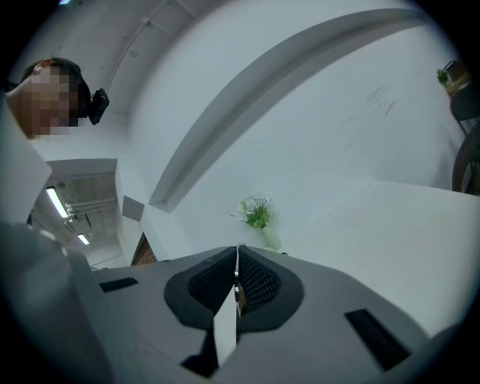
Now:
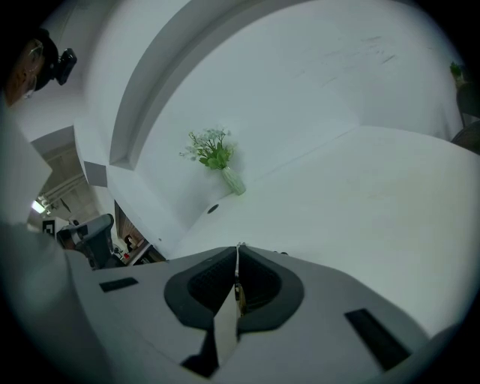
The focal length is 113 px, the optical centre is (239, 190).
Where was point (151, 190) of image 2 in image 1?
[185, 234]
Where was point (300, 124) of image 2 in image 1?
[326, 189]
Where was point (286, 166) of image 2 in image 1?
[316, 224]
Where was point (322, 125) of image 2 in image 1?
[343, 188]
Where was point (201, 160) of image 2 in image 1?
[247, 221]
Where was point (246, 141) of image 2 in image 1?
[282, 204]
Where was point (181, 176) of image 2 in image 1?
[220, 228]
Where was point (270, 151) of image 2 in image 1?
[302, 212]
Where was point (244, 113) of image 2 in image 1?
[280, 182]
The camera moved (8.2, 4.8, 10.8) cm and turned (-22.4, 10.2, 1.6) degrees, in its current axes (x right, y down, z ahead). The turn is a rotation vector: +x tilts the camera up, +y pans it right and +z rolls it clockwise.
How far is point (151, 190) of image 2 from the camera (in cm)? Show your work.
Match in image 1: (185, 234)
Lens distortion: too large to triangulate
Depth ≈ 79.0 cm
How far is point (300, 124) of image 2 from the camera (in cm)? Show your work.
Match in image 1: (326, 189)
Lens distortion: too large to triangulate
Depth ≈ 34.3 cm
